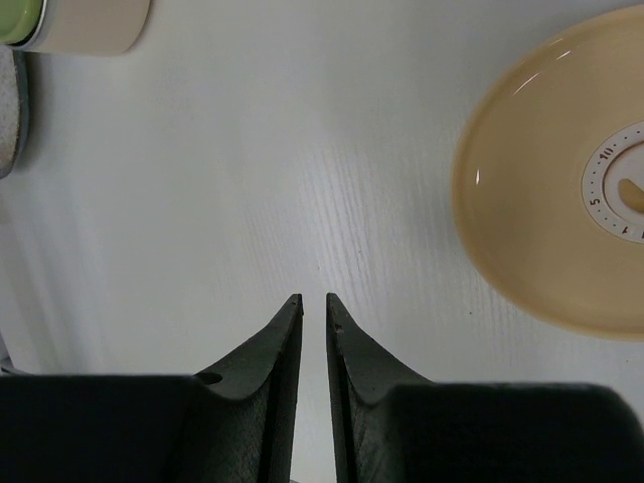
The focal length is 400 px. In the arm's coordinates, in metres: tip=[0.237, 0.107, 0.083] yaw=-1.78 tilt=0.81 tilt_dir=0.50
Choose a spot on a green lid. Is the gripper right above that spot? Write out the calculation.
Green lid: at (18, 29)
Spot straight below the gripper: (390, 251)
Offset right in the image ≈ -0.201 m
Offset up in the image ≈ 0.114 m
Image right, in the arm's axes = (cos(yaw), sin(yaw)) = (cos(-1.78), sin(-1.78)) = (-0.208, -0.978)
Image up, in the arm's axes = (-sin(yaw), cos(yaw)) = (0.978, -0.208)
Move = offset right · image right + offset up · image up = -0.201 · (-0.208, -0.978) + 0.114 · (0.978, -0.208) = (0.153, 0.173) m
Target = tip + move = (0.237, 0.107) + (0.153, 0.173) = (0.390, 0.280) m
Distance to move = √(0.153² + 0.173²) = 0.231 m
Lined up (within 0.02 m)? 0.231 ≥ 0.02, so no
